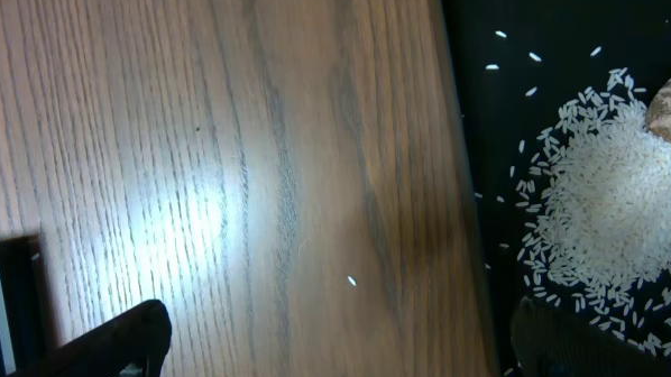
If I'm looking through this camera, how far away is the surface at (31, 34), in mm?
roughly 204 mm
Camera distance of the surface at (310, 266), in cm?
roughly 20.4 cm
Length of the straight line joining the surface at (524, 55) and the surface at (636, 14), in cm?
roughly 6.3 cm
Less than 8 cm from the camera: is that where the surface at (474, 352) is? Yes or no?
no
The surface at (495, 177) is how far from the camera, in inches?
roughly 7.7 in
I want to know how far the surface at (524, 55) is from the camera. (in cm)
roughly 19.1 cm
